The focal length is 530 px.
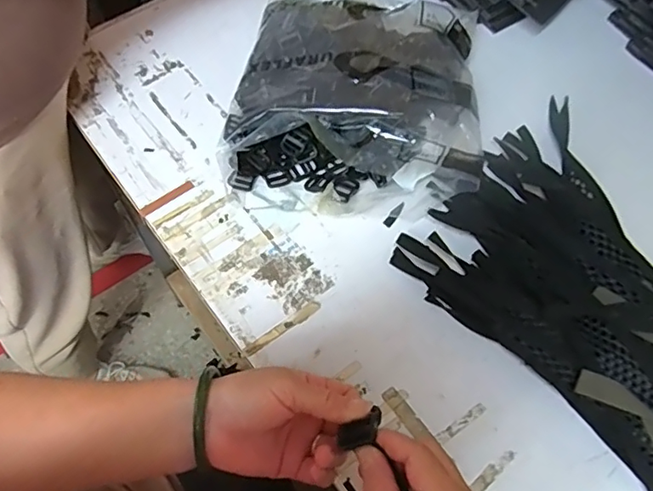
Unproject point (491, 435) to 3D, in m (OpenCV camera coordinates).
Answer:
(0.144, 0.167, 0.469)

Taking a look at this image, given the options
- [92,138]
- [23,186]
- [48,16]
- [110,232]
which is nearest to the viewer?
[48,16]

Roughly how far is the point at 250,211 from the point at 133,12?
0.33 meters

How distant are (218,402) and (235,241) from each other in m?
0.22

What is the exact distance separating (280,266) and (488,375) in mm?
222

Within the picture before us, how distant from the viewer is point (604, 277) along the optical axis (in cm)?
48.9

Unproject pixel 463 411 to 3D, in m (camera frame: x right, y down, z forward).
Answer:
(0.122, 0.149, 0.478)

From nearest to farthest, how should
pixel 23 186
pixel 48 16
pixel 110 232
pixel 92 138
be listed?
pixel 48 16 → pixel 23 186 → pixel 92 138 → pixel 110 232

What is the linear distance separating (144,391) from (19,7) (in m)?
0.33

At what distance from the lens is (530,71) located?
65.9 centimetres

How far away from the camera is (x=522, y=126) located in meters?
0.61

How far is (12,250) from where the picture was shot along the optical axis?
1.889 ft

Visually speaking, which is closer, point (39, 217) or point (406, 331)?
point (406, 331)

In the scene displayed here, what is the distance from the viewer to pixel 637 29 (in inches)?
26.50

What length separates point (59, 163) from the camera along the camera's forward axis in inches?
22.72

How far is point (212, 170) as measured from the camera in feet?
1.90

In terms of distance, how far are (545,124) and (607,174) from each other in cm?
8.6

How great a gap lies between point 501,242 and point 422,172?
10.6cm

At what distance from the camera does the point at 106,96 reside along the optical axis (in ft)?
2.02

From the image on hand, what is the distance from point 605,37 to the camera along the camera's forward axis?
0.69 metres

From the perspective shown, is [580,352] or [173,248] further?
[173,248]

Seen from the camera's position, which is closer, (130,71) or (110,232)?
(130,71)

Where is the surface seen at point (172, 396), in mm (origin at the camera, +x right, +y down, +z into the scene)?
(-105, 103, 352)
